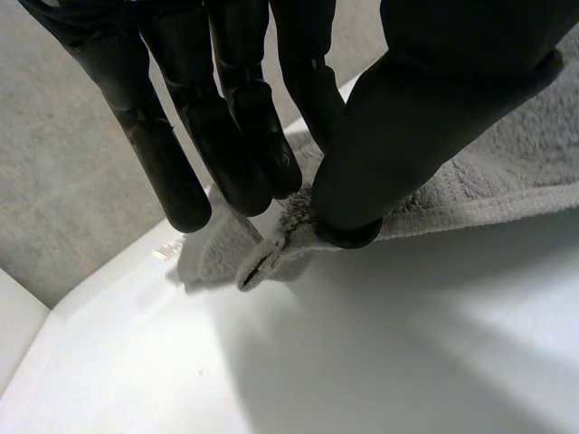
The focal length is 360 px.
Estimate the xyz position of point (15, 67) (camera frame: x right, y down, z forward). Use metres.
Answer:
(-0.377, -0.210, 0.484)

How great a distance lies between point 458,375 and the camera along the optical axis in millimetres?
114

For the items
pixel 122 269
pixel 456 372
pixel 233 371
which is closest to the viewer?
pixel 456 372

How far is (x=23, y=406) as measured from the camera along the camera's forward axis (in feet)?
0.97

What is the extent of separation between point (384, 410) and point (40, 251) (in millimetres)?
593

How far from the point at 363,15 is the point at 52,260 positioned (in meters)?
0.68

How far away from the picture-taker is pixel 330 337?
159 millimetres

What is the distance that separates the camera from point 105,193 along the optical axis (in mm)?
557

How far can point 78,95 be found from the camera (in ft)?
1.70

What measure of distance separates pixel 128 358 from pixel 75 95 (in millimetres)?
435

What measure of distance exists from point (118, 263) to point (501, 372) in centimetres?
52.7

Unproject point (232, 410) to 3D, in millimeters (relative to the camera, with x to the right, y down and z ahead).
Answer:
(-25, 83, 154)

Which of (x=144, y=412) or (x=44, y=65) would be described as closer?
(x=144, y=412)

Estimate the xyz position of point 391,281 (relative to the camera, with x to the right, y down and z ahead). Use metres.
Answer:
(0.047, 0.029, 0.166)

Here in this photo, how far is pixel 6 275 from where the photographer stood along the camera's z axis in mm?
512

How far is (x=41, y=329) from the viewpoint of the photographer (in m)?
0.47

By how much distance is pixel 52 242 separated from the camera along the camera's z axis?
1.785 feet

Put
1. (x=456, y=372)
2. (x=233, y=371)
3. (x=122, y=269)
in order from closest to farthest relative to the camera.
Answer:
(x=456, y=372), (x=233, y=371), (x=122, y=269)

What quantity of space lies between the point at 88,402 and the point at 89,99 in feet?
1.47

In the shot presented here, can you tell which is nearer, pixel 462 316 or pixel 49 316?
pixel 462 316

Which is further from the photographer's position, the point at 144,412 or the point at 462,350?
the point at 144,412

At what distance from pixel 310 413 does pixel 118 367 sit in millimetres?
175

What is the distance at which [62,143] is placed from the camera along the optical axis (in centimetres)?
52.2
